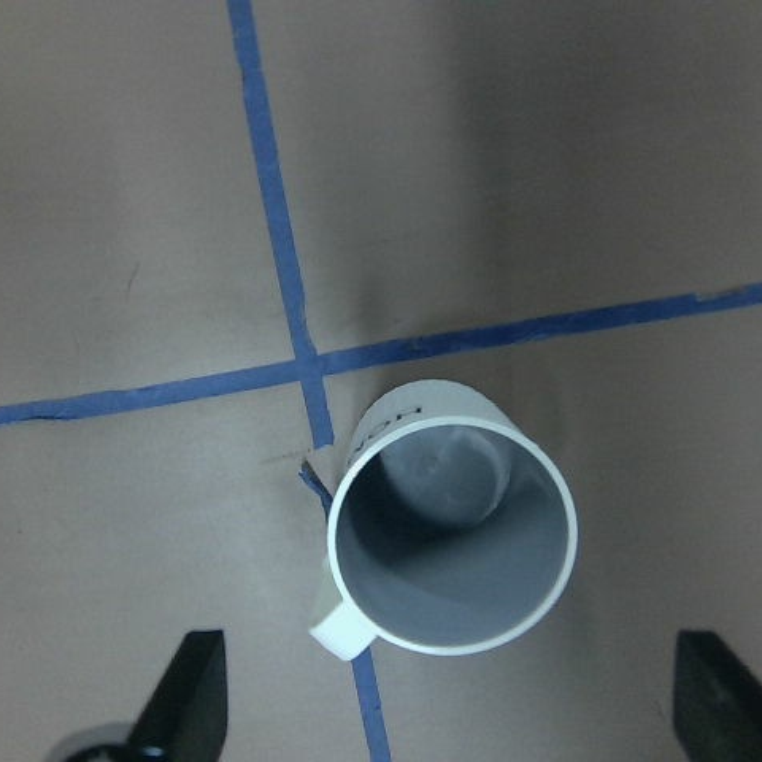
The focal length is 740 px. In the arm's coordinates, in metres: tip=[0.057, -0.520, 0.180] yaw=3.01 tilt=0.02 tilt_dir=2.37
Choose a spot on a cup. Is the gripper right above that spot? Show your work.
Cup: pixel (453, 524)
Going straight down, the gripper lands at: (413, 461)
Offset right in the picture ≈ 0.018 m
Offset up in the picture ≈ -0.031 m
Picture right, in the arm's axes = (cos(yaw), sin(yaw)) = (cos(3.01), sin(3.01)) = (-0.991, 0.131)
Picture up, in the arm's axes = (-sin(yaw), cos(yaw)) = (-0.131, -0.991)
Move = offset right × picture right + offset up × picture up = 0.018 × (-0.991, 0.131) + (-0.031) × (-0.131, -0.991) = (-0.014, 0.033) m
Target = tip + move = (0.057, -0.520) + (-0.014, 0.033) = (0.043, -0.487) m
Distance to move = √((-0.014)² + 0.033²) = 0.036 m
Lined up (within 0.02 m)? 0.036 ≥ 0.02, so no
